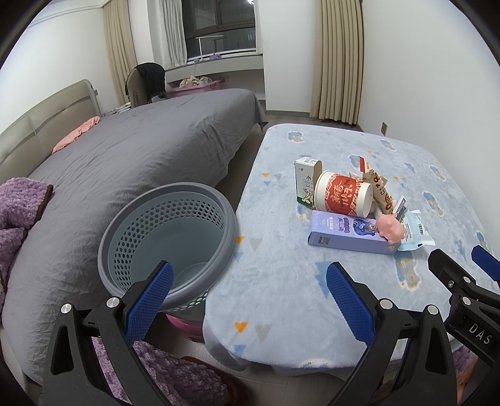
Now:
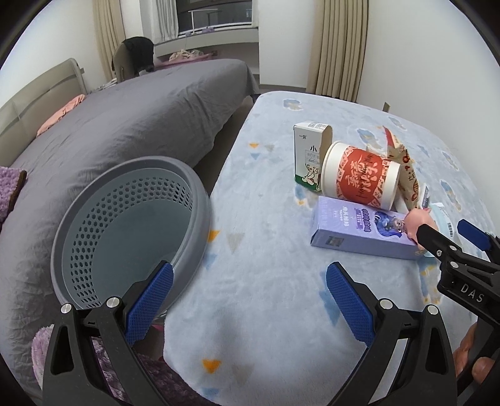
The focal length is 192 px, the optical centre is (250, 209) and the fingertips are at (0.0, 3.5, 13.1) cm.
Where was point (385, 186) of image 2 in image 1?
[357, 201]
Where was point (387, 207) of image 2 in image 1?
[362, 215]
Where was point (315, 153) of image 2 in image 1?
[309, 181]
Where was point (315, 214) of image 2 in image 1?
[310, 223]
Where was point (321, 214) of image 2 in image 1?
[314, 222]
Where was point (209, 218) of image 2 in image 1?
[236, 228]
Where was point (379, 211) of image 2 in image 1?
[357, 218]
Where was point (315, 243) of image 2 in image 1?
[311, 243]
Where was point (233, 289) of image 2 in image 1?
[256, 274]
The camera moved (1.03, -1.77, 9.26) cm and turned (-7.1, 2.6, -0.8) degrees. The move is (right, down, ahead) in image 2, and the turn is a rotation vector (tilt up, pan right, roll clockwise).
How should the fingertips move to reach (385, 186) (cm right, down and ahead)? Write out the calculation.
Same point in image 1: (357, 201)
Lens distortion: too large to triangulate
Estimated depth ~ 15.4 cm
Right of the camera ~ 13.2 cm
Down from the camera ~ -2.2 cm
From the fingertips = (right, down, depth) - fingertips = (13.2, -2.2, 15.4) - (0.0, 3.5, 13.1) = (13.2, -5.7, 2.3) cm
Between the fingers? no
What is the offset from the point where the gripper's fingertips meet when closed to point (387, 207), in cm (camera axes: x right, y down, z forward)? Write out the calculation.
Same point in image 1: (362, 215)
Lens distortion: too large to triangulate
Estimated depth ~ 16.6 cm
Right of the camera ~ 14.4 cm
Down from the camera ~ -0.2 cm
From the fingertips = (right, down, depth) - fingertips = (14.4, -0.2, 16.6) - (0.0, 3.5, 13.1) = (14.4, -3.7, 3.5) cm
Between the fingers? no
